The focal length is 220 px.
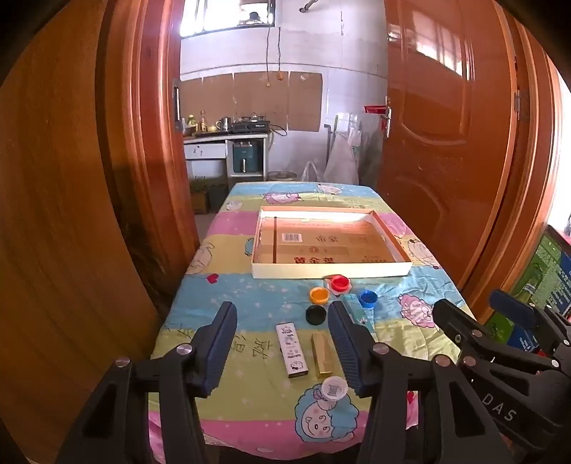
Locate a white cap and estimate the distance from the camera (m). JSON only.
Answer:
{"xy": [333, 387], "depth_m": 0.218}

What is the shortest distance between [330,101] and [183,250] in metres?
2.207

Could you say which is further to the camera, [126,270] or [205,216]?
[205,216]

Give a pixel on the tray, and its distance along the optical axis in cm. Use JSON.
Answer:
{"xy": [330, 268], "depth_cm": 36.6}

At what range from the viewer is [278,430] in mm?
176

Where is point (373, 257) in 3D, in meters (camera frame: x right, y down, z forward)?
(0.186, 0.016, 0.428)

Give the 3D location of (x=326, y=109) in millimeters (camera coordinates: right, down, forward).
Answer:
(438, -1446, 1891)

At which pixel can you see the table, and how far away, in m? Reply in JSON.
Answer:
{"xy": [228, 261], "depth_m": 0.412}

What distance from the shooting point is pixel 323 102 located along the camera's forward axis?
185.2cm

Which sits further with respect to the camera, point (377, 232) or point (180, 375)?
point (377, 232)

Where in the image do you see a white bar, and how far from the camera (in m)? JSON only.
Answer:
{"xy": [292, 350], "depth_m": 0.255}

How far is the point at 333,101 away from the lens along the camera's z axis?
72.47 inches

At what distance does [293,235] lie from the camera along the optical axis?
48.2 centimetres

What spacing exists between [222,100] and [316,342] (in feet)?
7.757

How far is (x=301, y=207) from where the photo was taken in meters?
0.547

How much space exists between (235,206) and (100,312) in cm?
49.5

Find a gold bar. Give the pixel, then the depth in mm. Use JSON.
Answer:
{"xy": [321, 353], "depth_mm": 253}

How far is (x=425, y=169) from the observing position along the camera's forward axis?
74.2cm

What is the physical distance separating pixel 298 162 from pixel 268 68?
1.095 meters

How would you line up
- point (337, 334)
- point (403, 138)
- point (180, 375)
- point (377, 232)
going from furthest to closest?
point (403, 138), point (377, 232), point (337, 334), point (180, 375)

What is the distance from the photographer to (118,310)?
0.208 metres

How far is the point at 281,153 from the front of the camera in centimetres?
210.6
